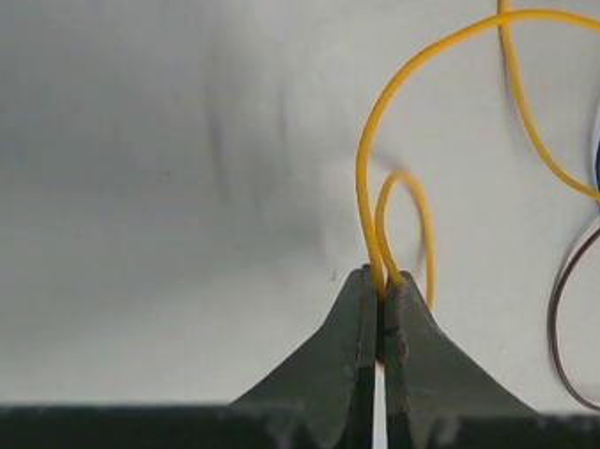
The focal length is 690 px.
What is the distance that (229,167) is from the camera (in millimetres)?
148

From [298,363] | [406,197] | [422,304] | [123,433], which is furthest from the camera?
[406,197]

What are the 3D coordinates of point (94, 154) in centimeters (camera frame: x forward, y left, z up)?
(13.7, 3.9, 1.3)

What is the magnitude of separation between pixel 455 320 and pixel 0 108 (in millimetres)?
126

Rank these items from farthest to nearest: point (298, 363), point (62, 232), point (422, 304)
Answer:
point (62, 232) > point (422, 304) > point (298, 363)

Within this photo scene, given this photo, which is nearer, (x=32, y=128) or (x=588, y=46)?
(x=32, y=128)

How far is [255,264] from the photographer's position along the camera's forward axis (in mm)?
161

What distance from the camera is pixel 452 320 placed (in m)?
0.19

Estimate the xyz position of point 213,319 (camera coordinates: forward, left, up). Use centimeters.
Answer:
(16.3, 1.9, -2.2)

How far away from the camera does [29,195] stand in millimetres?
136

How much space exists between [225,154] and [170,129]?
0.01 meters

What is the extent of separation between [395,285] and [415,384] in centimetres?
4.7

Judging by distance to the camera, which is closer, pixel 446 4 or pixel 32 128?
pixel 32 128

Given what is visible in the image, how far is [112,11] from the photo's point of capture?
128 mm

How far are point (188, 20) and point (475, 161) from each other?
80 mm

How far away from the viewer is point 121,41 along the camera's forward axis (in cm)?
13.0

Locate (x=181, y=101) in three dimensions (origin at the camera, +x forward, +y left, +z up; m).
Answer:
(0.139, 0.023, 0.024)

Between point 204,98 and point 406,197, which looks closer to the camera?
point 204,98

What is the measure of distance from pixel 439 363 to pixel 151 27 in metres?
0.08

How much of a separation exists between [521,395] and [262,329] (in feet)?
0.33

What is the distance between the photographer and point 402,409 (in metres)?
0.08

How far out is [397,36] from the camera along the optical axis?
0.493 ft

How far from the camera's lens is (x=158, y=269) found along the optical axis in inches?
5.99
